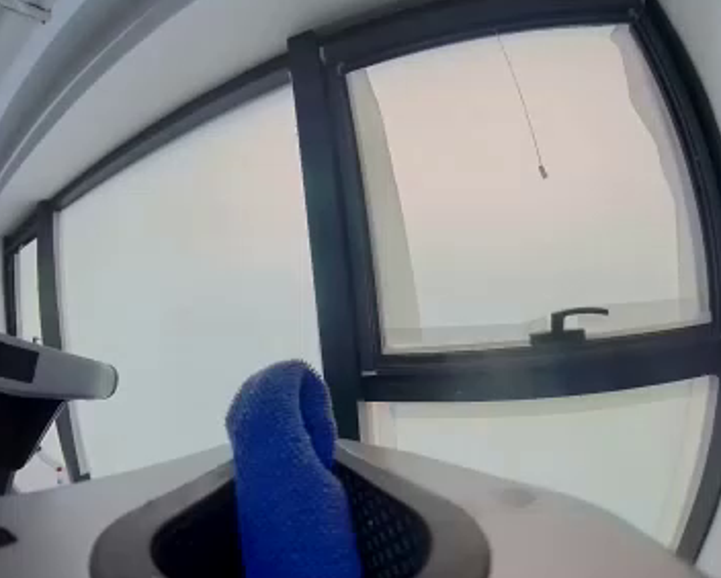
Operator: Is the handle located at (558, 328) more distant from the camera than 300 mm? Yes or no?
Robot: Yes.
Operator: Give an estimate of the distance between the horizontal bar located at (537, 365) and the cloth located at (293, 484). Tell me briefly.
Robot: Around 654 mm.
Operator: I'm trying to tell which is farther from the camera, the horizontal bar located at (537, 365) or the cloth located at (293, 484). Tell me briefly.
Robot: The farther one is the horizontal bar.
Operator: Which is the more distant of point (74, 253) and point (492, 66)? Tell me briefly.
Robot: That's point (74, 253).
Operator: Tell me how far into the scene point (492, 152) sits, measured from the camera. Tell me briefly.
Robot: I'd estimate 672 mm.
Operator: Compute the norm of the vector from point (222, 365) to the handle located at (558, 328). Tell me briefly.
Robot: roughly 891 mm
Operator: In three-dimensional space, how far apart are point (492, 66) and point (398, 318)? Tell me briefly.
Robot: Around 658 mm, point to point.
